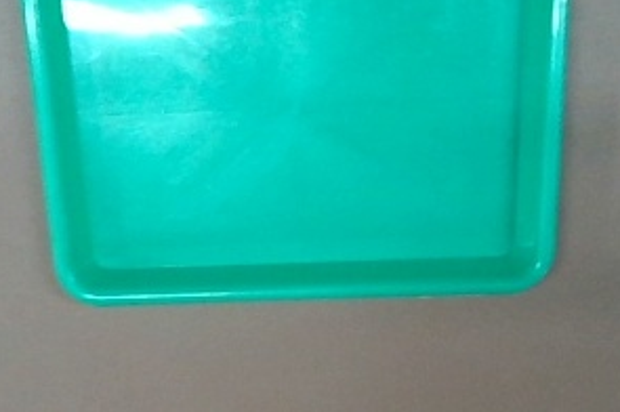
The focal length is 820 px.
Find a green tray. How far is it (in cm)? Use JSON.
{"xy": [297, 95], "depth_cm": 53.8}
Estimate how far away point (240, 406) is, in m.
0.61
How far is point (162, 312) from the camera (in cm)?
58.8
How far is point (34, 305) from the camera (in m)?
0.59
